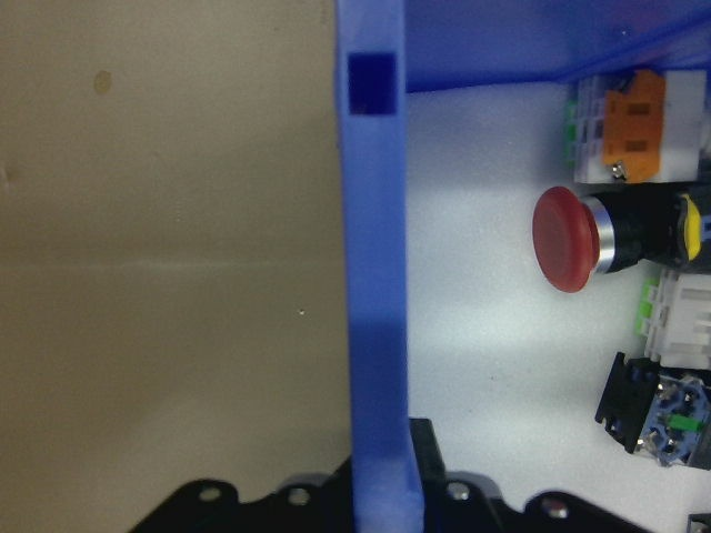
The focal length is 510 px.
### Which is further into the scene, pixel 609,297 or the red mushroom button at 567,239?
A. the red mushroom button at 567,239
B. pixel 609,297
B

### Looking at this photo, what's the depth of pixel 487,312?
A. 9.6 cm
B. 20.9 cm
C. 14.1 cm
B

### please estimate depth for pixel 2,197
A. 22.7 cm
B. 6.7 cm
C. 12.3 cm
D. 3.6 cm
A

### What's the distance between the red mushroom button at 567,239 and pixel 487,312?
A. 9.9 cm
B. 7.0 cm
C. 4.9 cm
C

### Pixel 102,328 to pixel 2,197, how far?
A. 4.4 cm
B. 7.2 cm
B

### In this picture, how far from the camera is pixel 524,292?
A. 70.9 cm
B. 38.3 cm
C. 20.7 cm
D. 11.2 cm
C

